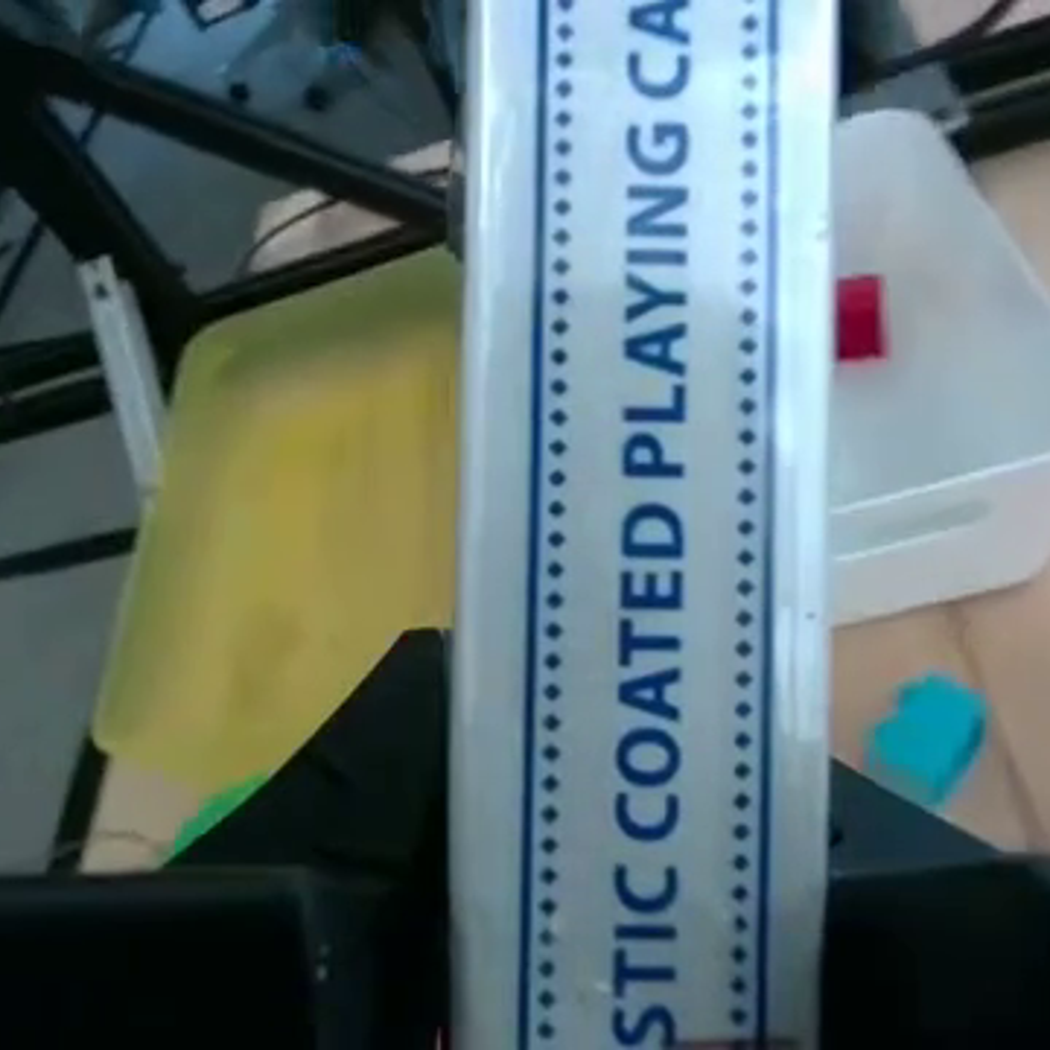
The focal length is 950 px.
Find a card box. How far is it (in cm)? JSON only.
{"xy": [643, 500], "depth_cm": 5.7}
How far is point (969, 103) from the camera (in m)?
0.468
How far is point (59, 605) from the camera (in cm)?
190.6
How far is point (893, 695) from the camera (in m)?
0.331
